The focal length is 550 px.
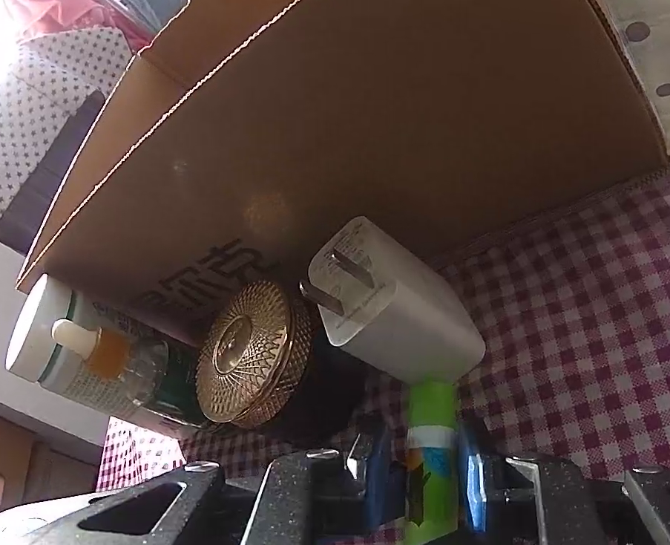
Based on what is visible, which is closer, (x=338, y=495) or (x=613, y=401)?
(x=338, y=495)

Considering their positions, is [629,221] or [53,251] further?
[53,251]

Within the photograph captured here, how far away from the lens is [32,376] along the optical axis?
0.231m

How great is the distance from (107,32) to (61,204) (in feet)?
4.079

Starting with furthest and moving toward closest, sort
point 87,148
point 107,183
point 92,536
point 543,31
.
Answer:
1. point 87,148
2. point 107,183
3. point 543,31
4. point 92,536

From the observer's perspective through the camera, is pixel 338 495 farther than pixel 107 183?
No

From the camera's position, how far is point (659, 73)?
0.562 feet

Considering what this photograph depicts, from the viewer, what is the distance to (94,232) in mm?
219

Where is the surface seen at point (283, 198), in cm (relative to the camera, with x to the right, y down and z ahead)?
(-1.8, -2.5, 18.7)

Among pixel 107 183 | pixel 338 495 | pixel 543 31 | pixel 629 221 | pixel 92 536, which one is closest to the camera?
pixel 92 536

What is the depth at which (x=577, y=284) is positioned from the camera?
0.517 feet

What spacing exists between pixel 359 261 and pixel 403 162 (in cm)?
3.4

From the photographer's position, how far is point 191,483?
0.273ft

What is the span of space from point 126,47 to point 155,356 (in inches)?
53.35

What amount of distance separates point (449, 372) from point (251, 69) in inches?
4.23

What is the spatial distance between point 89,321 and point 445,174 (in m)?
0.168

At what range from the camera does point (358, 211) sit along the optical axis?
0.188m

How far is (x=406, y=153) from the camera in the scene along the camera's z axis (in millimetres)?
166

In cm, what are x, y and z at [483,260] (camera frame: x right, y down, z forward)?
(5.2, -0.4, 18.9)

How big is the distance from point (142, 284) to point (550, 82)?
0.197 m

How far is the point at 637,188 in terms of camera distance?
6.17 inches

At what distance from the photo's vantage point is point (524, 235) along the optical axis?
18.1 cm

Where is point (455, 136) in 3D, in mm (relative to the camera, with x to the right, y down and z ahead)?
(35, -40, 158)
